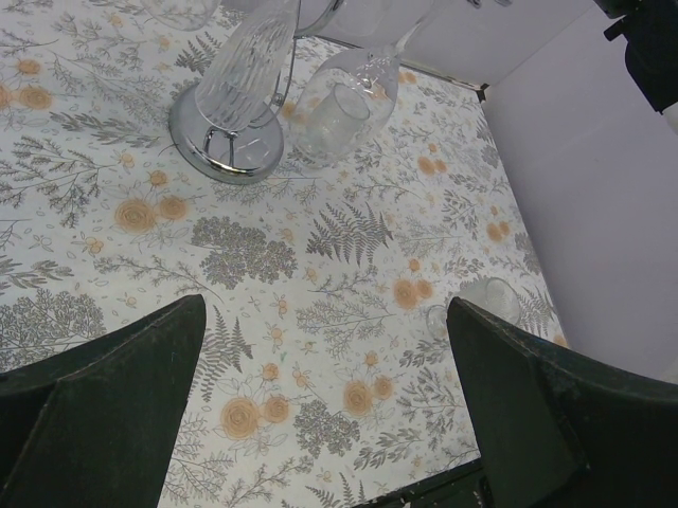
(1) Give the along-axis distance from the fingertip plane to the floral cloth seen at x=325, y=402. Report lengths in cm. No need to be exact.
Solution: About 9 centimeters, forward only.
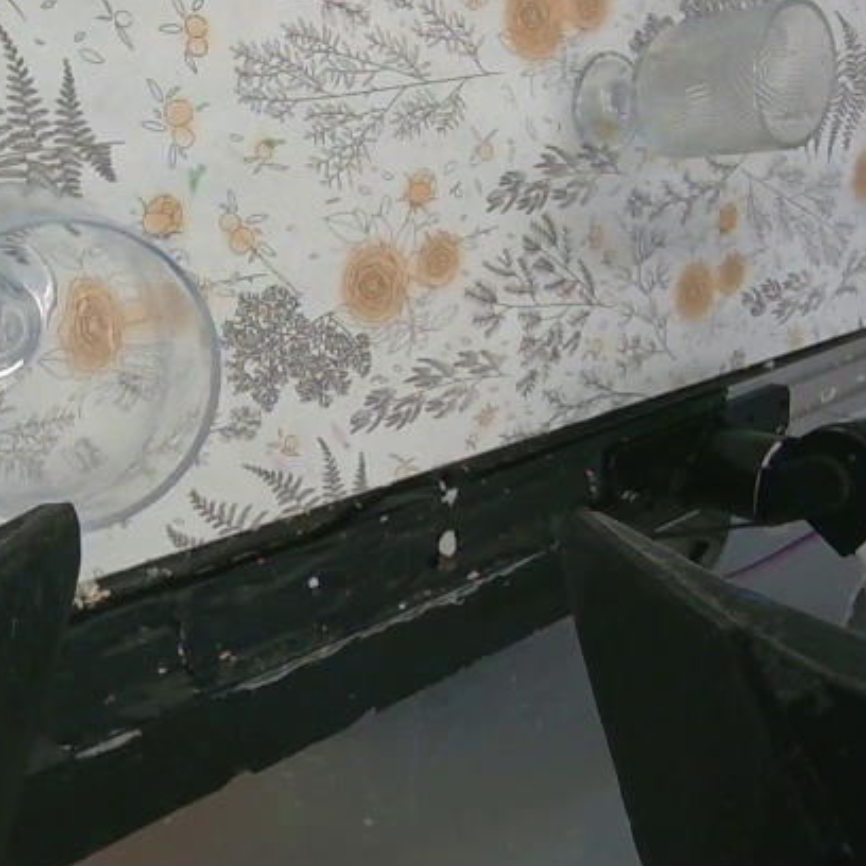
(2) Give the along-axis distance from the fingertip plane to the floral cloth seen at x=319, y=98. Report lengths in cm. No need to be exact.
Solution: About 28 centimeters, forward only.
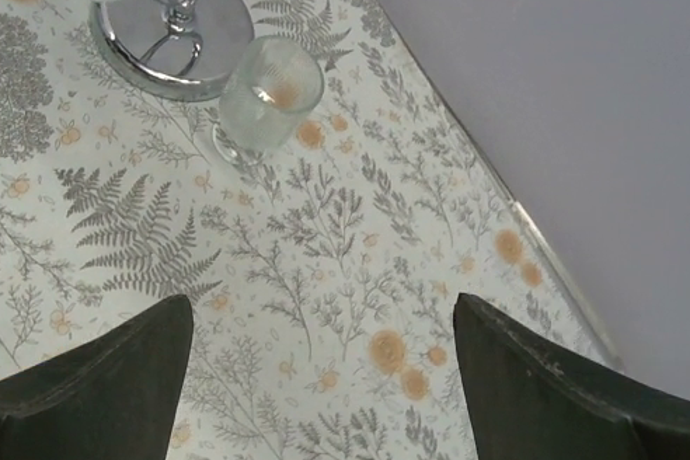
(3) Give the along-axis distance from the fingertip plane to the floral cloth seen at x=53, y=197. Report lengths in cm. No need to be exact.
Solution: About 22 centimeters, forward only.
